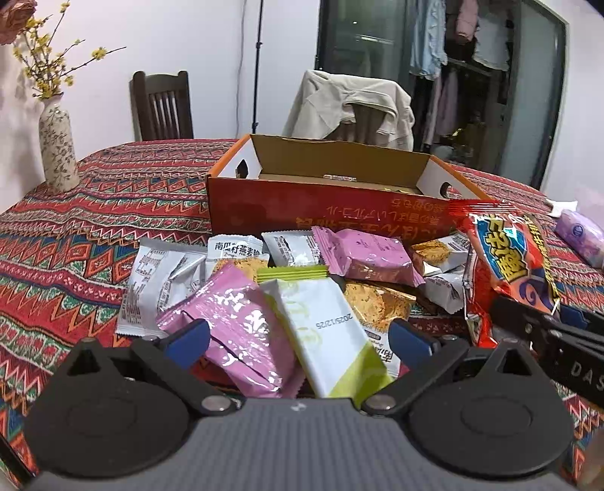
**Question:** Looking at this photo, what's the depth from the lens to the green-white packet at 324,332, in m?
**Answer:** Roughly 0.157 m from the viewpoint.

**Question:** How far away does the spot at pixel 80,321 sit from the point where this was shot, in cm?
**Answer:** Roughly 17.6 cm.

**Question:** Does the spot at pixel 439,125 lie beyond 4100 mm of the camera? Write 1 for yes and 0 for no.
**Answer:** 0

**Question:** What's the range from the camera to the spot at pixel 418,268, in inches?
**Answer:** The spot at pixel 418,268 sits about 9.3 in away.

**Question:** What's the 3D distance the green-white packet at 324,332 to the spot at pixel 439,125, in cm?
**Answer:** It's about 349.0 cm.

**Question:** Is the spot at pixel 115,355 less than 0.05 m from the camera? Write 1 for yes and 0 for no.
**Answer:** 0

